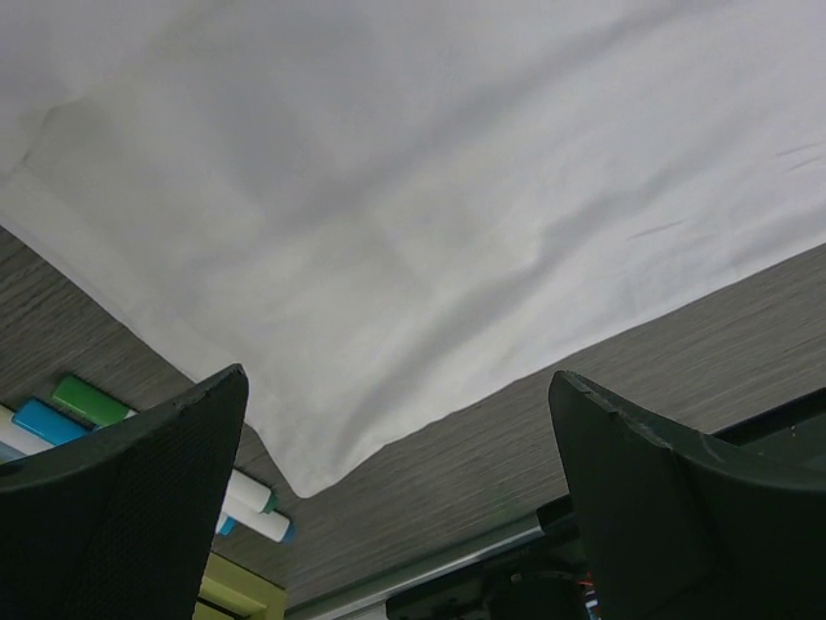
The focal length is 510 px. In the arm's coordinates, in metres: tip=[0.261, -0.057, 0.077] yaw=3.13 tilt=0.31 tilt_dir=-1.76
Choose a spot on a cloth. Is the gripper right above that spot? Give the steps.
Cloth: at (385, 206)
Where the gripper would land: (395, 270)
Gap right in the image ≈ -0.003 m
Gap up in the image ≈ 0.028 m
Image right, in the arm's axes = (cos(yaw), sin(yaw)) = (cos(3.13), sin(3.13)) = (-1.000, 0.012)
Image up, in the arm's axes = (-sin(yaw), cos(yaw)) = (-0.012, -1.000)
Move = gap right × image right + gap up × image up = -0.003 × (-1.000, 0.012) + 0.028 × (-0.012, -1.000) = (0.003, -0.028) m
New position = tip + move = (0.261, -0.057) + (0.003, -0.028) = (0.264, -0.085) m
Length of the move = √(0.003² + (-0.028)²) = 0.028 m
Lined up (within 0.02 m)? 0.028 ≥ 0.02, so no
